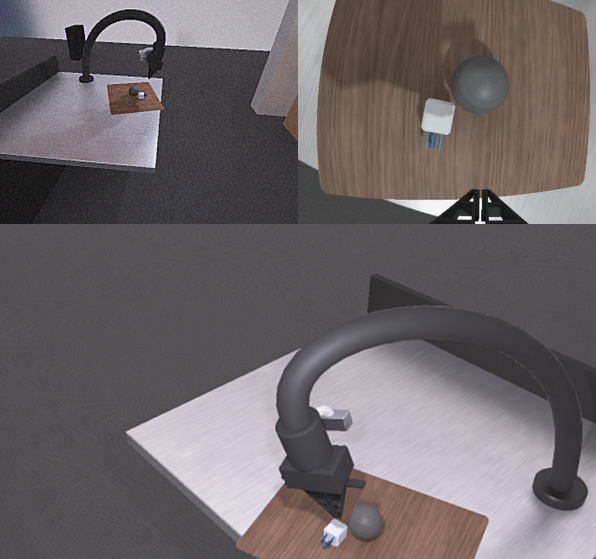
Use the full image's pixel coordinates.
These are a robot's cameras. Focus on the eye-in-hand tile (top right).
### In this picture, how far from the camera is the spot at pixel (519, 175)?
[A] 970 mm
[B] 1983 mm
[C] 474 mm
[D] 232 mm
[D]

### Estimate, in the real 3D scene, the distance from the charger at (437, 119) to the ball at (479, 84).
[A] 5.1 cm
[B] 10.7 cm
[A]

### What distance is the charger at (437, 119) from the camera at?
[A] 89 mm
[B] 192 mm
[B]

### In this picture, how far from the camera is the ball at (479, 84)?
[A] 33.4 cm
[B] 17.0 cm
[B]

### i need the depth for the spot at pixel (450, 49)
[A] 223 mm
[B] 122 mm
[A]

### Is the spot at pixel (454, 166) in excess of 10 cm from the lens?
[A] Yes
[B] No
[A]

